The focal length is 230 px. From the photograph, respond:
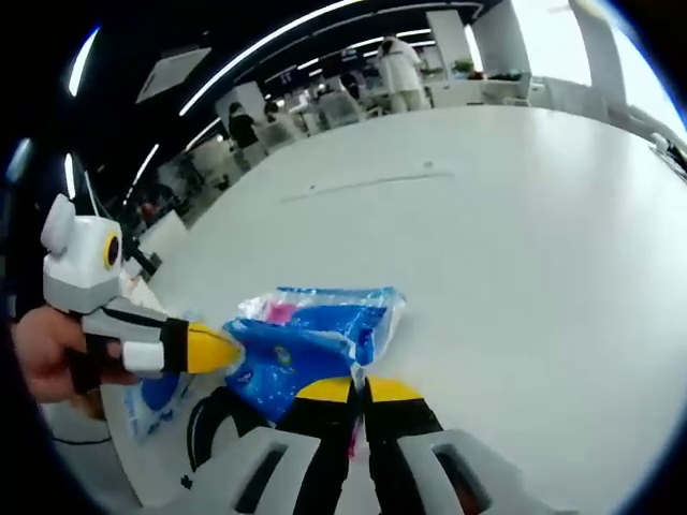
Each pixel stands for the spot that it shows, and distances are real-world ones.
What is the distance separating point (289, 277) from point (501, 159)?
0.342 m

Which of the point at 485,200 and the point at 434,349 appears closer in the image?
the point at 434,349

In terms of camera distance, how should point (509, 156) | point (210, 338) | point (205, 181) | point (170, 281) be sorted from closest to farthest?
point (210, 338) → point (509, 156) → point (170, 281) → point (205, 181)

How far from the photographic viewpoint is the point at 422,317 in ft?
0.496

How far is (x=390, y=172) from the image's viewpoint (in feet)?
1.080

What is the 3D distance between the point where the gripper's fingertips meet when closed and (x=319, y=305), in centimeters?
5.9

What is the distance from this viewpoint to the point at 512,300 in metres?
0.131

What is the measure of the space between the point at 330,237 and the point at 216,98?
482.2cm

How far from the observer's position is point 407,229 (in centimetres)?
22.1

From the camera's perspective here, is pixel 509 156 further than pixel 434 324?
Yes

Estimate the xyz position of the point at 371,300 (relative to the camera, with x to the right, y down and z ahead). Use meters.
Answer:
(0.012, 0.022, 0.143)

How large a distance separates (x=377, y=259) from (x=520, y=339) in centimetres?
13.8

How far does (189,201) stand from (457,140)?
487.0cm

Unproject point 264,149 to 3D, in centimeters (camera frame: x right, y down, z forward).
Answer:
(-115.3, -152.9, 251.0)

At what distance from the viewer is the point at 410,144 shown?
400 mm

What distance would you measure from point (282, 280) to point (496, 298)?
0.200 m

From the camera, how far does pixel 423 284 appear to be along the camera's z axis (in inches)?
6.70

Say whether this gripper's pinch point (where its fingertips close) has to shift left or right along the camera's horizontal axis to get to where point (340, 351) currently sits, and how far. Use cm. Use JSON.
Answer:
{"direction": "left", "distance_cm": 1.8}

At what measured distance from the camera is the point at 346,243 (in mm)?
240

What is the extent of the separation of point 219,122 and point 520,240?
4.964 metres

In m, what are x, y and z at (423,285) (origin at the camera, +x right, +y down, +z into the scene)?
(0.054, 0.014, 0.169)

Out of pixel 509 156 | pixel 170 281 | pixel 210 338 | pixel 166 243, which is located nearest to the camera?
pixel 210 338

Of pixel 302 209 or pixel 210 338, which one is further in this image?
pixel 302 209

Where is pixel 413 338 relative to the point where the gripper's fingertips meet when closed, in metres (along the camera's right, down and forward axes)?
(0.029, -0.008, 0.015)

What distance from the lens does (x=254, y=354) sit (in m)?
0.152

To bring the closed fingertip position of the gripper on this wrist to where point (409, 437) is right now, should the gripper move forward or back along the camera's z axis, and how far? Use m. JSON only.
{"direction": "back", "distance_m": 0.072}

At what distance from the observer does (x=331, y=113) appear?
222.4 cm
